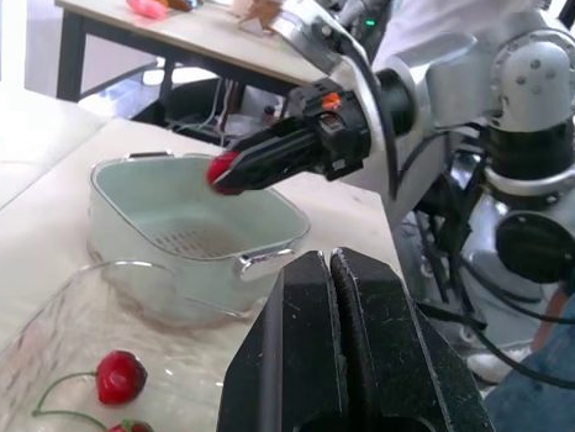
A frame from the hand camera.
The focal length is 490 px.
> Let me check the distance from the mint-green colander at [196, 224] to the spot at [253, 327]. Answer in centimeters.
Approx. 38.8 cm.
> Checking: how far is the spot at [54, 177] from the spot at [359, 75] in centimeters?
Approx. 35.7 cm.
> What's the distance from my viewpoint to the mint-green colander at [196, 224] in centimeters?
Approx. 45.1 cm.
> How far from the camera would you say the spot at [359, 75] is in centimeters?
Approx. 30.5 cm.
> Need the camera-distance difference: the spot at [559, 274] minus the spot at [36, 374]. Answer in centimeters.
Approx. 8.2 cm.
> Estimate how far the spot at [485, 62] lies from the spot at [559, 274] in the physical scene. Answer in centimeters.
Approx. 16.6 cm.
